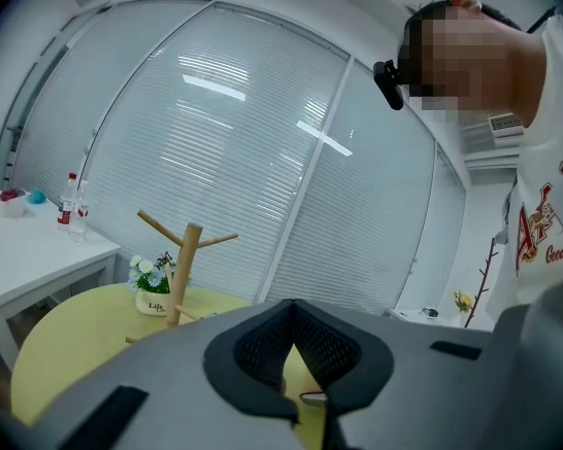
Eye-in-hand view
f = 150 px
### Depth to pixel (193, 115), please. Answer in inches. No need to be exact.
23 inches

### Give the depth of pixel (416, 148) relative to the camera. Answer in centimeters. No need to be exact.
90 centimeters

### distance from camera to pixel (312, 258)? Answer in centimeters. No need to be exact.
77 centimeters

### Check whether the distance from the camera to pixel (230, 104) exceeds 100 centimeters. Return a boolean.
false

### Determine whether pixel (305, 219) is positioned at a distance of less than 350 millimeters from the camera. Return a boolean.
false

